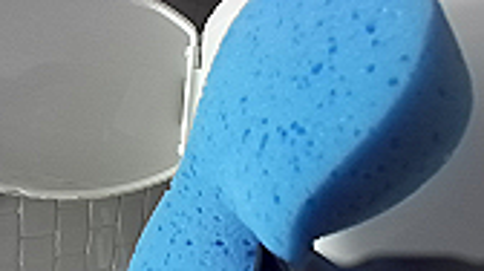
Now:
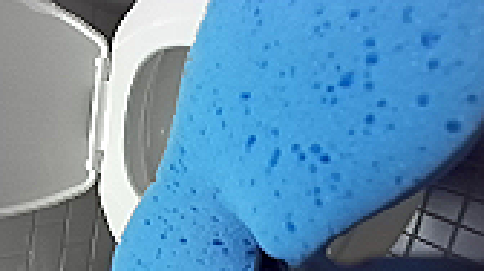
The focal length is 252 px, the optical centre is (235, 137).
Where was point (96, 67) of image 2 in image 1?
[187, 56]
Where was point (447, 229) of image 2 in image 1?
out of view
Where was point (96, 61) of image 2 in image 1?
[187, 50]
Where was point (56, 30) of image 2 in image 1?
[153, 21]
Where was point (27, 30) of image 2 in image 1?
[129, 23]
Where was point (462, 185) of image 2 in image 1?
out of view
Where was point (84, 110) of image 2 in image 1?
[177, 99]
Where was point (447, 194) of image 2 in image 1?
out of view
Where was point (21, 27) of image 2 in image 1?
[124, 21]
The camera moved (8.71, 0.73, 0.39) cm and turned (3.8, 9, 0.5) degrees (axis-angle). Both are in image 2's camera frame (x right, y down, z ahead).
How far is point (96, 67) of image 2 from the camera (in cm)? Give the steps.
In image 1: (187, 56)
Lens distortion: small
With the camera's turn undone = (187, 56) rotated by (-3.8, -9, -0.5) degrees = (145, 72)
Parallax in x = 145 - 96 = 49 px
Pixels from centre = 145 - 235 = -90 px
Depth = (focal length · move right - pixels from centre · move ahead) / parallax = (252 · 8.71 - (-90) · 0.39) / 49 = (2194.92 - (-35.1)) / 49 = 2230.02 / 49 = 45.5 cm
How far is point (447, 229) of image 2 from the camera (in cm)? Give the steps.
In image 1: out of view, so can't triangulate
Estimated depth ≈ 42.2 cm
